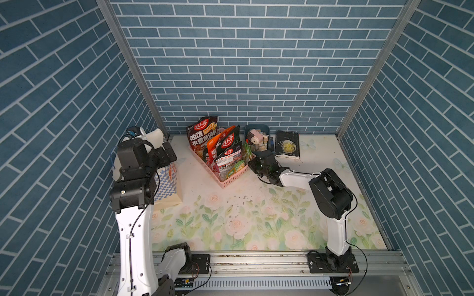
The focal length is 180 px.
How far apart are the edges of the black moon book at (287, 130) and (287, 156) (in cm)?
20.9
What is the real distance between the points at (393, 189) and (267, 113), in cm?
74.7
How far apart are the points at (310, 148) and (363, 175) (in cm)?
32.8
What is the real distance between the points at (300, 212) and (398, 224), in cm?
41.0
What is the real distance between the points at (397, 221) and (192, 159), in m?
1.07
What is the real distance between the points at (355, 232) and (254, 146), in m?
0.68
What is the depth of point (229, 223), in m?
0.87
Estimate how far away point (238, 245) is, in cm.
80.2
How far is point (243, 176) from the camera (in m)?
1.02
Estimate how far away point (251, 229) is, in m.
0.85
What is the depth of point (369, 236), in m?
0.83
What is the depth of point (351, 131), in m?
1.15
